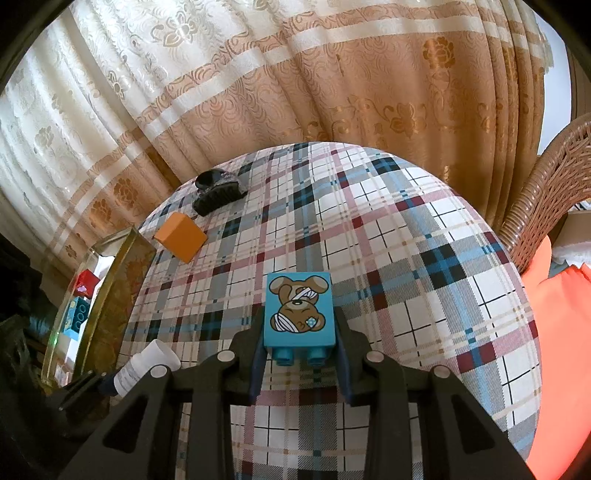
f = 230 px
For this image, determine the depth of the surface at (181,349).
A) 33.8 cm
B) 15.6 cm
B)
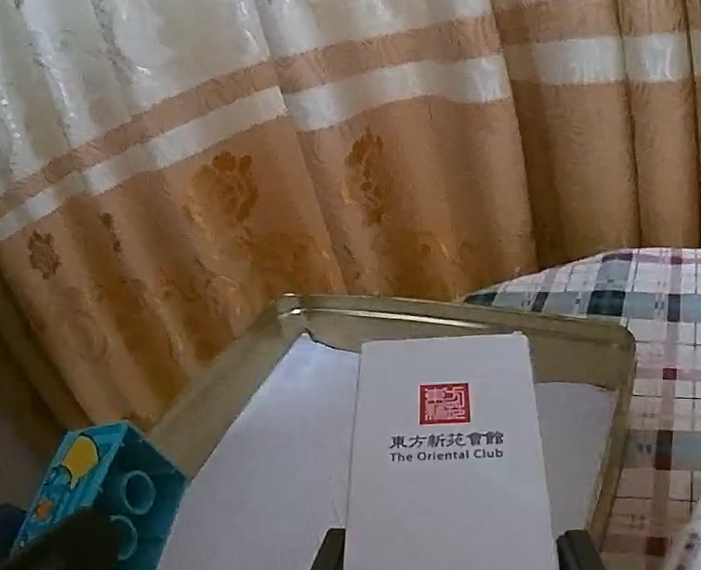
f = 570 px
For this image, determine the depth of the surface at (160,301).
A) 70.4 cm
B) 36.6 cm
A)
